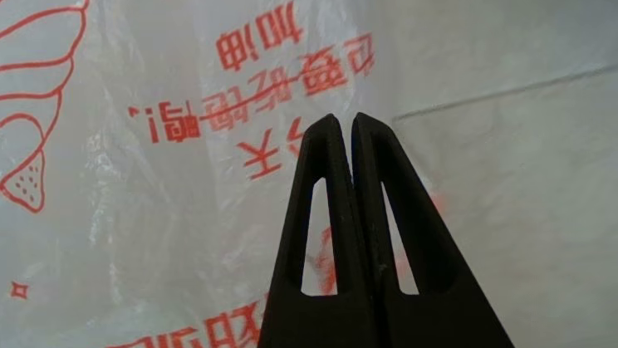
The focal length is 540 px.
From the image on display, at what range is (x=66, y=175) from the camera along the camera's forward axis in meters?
0.256

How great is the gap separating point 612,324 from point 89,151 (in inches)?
16.32

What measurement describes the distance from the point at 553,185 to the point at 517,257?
0.062 meters

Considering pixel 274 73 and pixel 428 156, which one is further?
pixel 428 156

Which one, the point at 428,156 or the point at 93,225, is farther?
the point at 428,156

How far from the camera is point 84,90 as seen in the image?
25.1 cm

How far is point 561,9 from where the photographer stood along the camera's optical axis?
1.250 ft

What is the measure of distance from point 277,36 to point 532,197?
24.8 cm

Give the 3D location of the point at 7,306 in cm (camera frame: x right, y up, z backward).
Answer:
(-14.5, -6.4, -26.2)

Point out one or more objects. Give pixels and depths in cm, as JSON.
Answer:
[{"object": "new bag", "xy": [16, 99], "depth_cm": 26.4}]

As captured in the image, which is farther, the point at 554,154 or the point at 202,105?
the point at 554,154

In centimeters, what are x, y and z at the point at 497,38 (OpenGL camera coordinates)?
(13.3, 9.6, -39.0)

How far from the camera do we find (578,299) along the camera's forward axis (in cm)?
44.1

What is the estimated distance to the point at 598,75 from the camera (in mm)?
393

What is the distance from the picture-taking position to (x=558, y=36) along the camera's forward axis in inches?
15.24

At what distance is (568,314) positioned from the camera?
1.462 feet

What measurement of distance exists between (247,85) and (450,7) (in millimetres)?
185

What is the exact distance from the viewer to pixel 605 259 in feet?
1.417
